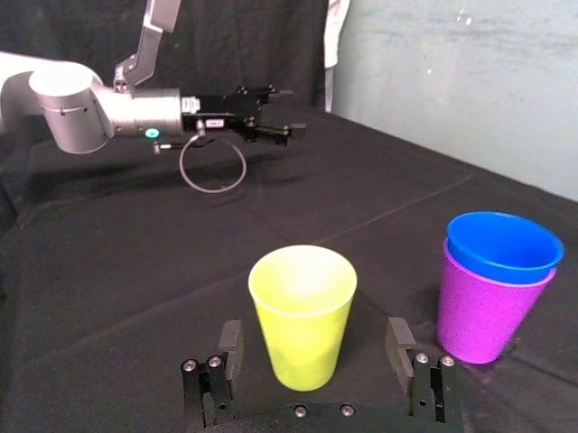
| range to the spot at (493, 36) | 71.9cm |
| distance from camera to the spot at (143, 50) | 35.7cm |
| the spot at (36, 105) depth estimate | 40.2cm |
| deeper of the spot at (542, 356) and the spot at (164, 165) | The spot at (164, 165) |
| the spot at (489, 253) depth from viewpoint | 26.0cm |
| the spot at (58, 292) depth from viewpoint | 32.3cm |
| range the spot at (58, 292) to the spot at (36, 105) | 22.8cm |
